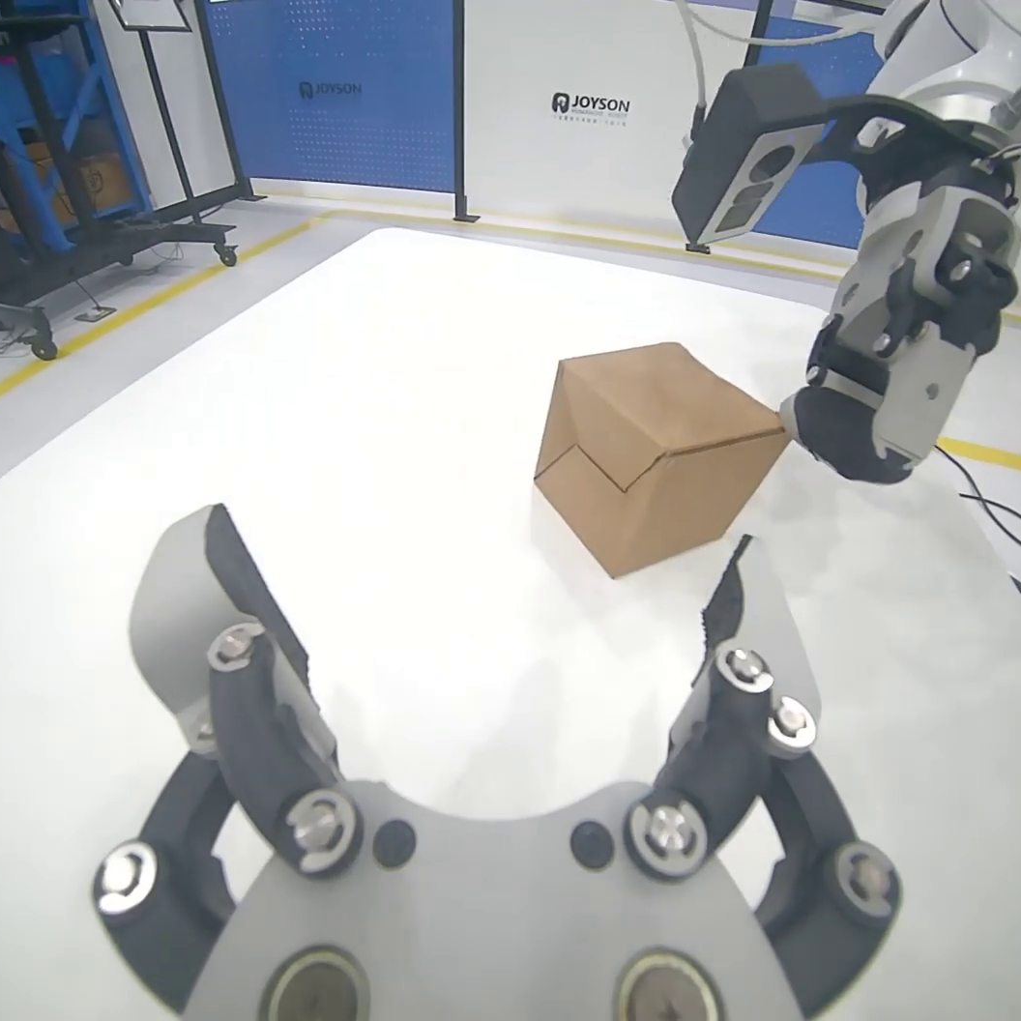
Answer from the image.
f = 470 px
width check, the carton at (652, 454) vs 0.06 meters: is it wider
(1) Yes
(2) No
(1) Yes
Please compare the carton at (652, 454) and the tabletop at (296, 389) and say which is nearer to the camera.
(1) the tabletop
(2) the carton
(2) the carton
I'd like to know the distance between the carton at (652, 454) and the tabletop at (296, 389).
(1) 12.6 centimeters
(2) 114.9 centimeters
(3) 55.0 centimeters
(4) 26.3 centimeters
(4) 26.3 centimeters
